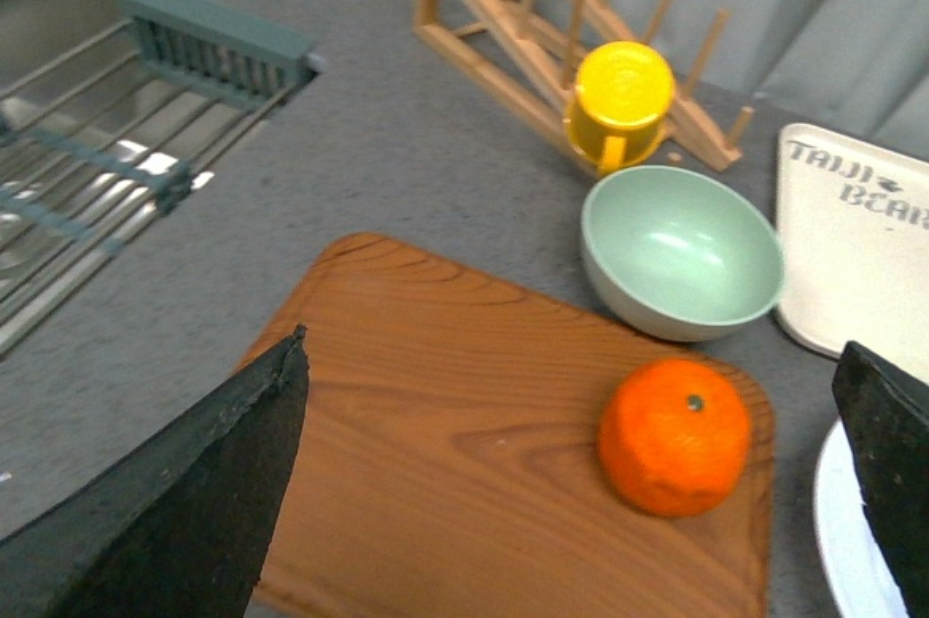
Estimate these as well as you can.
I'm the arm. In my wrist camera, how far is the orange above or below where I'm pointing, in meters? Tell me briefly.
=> I'd say 0.153 metres down.
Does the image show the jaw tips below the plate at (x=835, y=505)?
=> No.
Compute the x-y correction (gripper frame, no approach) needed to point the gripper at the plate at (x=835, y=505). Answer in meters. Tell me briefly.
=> You'd move 0.163 metres right and 0.218 metres down.
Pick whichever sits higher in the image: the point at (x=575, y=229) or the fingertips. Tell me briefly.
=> The point at (x=575, y=229) is higher in the image.
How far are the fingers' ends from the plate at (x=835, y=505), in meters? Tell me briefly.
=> About 0.307 metres from the plate at (x=835, y=505).
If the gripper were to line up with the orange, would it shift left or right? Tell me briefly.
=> Looks like right.
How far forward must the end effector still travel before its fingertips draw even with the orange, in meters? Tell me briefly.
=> Approximately 0.133 metres.
